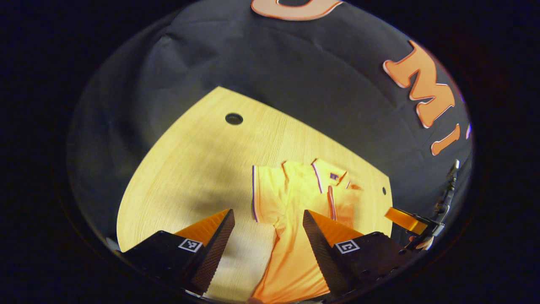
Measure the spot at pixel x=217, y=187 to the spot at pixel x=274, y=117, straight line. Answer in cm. 34cm.
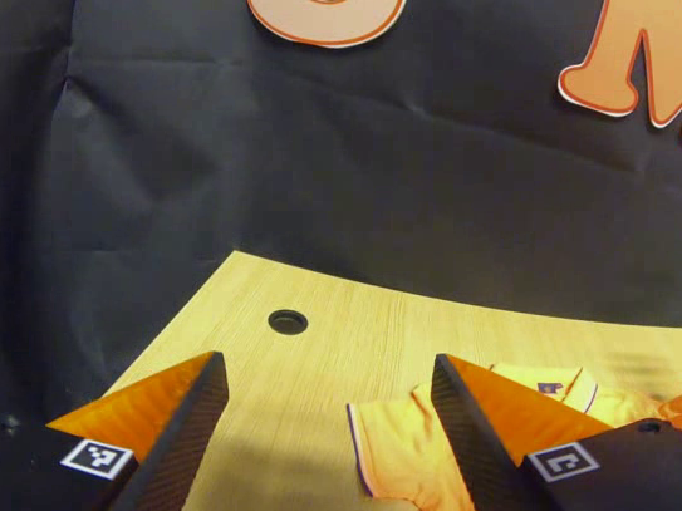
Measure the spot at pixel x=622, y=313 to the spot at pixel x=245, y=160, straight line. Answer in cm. 76cm.
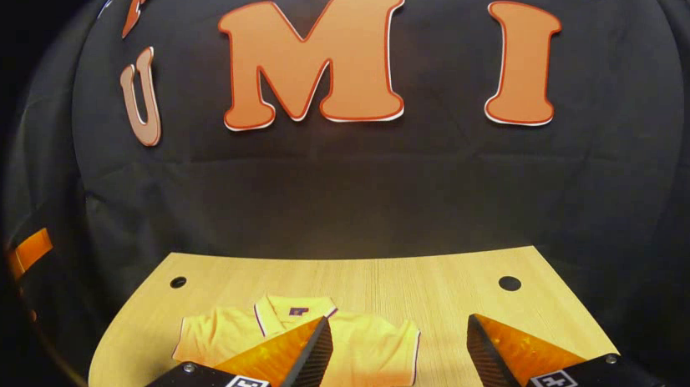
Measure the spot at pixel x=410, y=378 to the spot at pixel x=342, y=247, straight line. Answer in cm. 39cm.
